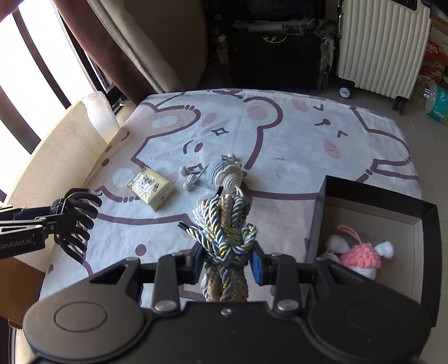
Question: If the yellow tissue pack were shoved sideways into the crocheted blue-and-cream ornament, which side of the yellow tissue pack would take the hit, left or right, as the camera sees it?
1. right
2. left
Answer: 1

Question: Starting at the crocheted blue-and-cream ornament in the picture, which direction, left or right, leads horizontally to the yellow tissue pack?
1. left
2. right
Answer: 1

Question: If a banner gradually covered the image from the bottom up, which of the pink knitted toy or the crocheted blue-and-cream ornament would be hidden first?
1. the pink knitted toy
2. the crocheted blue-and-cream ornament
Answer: 1

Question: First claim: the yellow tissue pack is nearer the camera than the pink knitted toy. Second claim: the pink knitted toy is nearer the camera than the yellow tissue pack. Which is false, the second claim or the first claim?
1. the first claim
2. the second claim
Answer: 1

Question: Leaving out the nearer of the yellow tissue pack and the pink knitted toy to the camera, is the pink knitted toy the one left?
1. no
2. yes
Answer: 1

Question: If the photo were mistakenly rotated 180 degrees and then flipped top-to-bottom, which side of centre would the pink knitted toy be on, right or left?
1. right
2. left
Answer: 2

